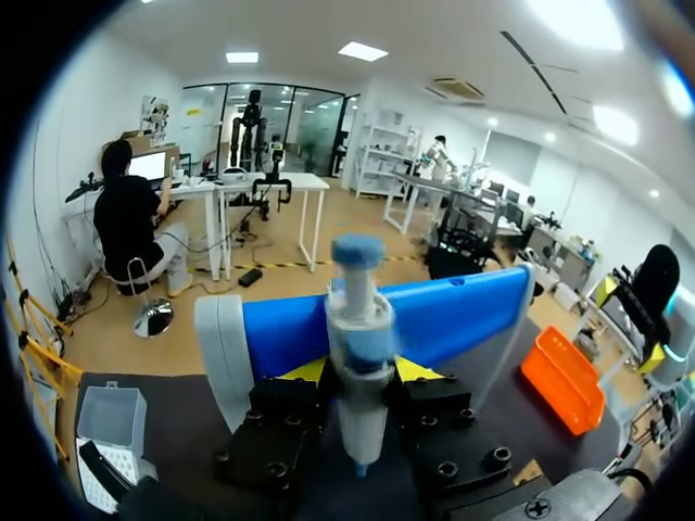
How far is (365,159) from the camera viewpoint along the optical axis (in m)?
3.973

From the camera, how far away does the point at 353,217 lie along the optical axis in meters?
3.289

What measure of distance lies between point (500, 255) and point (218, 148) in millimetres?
6129

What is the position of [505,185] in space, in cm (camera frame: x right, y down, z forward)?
(360.5, -212.2, 452.4)

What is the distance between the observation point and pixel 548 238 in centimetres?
265.7

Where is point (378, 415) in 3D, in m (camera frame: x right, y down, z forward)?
(0.011, 0.079, 0.109)

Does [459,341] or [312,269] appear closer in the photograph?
[459,341]

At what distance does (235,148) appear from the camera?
2.184 m

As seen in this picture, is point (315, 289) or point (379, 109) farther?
point (379, 109)

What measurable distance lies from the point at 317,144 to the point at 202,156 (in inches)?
111.25

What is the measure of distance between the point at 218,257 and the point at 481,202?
208.8 centimetres

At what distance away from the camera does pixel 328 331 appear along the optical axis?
104mm

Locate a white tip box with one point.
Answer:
(110,417)

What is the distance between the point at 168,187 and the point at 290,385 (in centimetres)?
162.6

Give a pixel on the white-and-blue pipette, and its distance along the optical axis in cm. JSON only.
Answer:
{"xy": [357, 359], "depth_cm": 9.8}

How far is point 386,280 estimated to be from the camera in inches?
81.42

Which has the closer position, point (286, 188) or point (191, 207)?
point (286, 188)

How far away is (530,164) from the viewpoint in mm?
3791

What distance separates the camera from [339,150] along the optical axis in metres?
5.121
